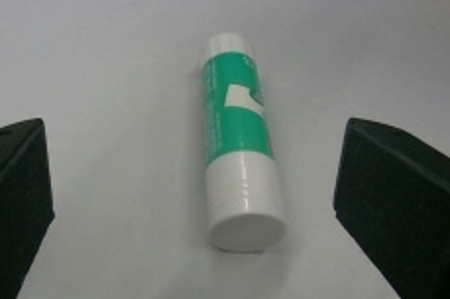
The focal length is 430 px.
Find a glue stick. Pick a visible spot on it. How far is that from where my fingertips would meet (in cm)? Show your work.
Where the fingertips would meet: pixel (203, 173), depth ~ 11.2 cm
Glue stick: pixel (246, 221), depth ~ 13.6 cm
Ahead = object depth - fingertip depth = 13.6 - 11.2 = 2.4 cm
Right of the fingertips ~ 1.6 cm
Down from the fingertips ~ 1.6 cm
Straight-line distance = sqrt(ahead**2 + right**2 + down**2) = sqrt(2.4**2 + 1.6**2 + 1.6**2) = 3.3 cm
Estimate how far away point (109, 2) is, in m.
0.252
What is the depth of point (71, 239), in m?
0.152
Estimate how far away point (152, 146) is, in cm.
18.0
